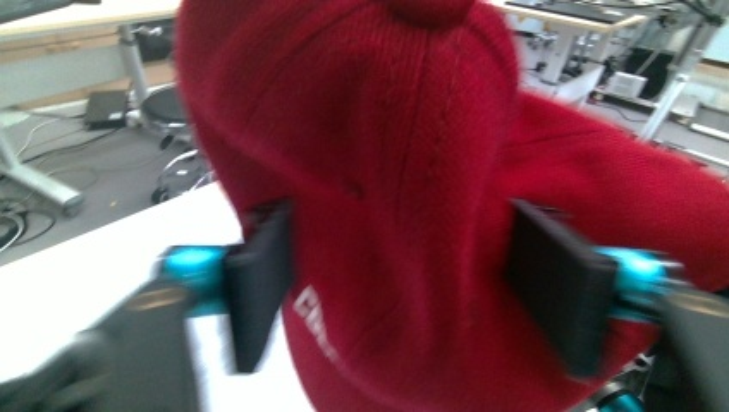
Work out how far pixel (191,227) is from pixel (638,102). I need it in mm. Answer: 2836 mm
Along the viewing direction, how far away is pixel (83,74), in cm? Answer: 158.8 cm
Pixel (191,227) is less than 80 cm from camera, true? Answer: yes
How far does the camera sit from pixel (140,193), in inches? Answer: 60.8 in
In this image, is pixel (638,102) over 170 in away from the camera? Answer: no
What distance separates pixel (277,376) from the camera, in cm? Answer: 29.1 cm
